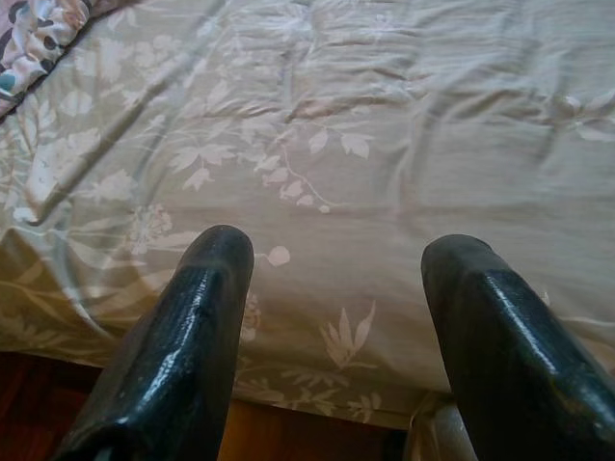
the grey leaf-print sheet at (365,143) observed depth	408 millimeters.
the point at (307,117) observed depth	440 millimeters.
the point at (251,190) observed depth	399 millimeters.
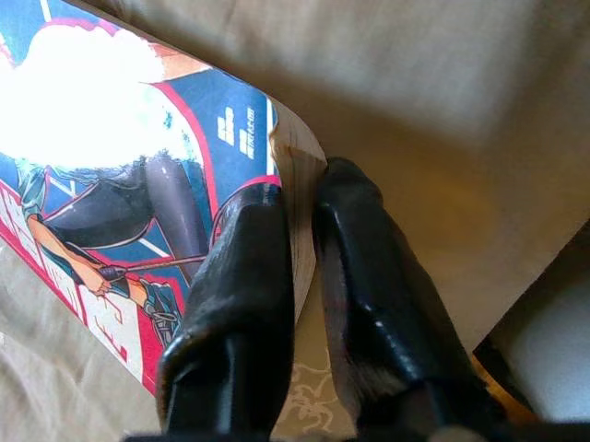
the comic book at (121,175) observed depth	128 millimeters.
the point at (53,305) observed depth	193 millimeters.
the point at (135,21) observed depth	119 millimeters.
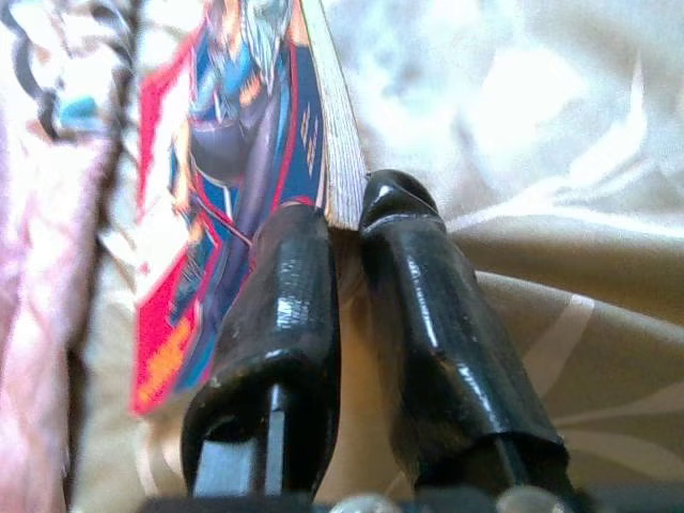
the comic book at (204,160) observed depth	186 millimeters.
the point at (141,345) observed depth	189 millimeters.
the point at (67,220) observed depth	226 millimeters.
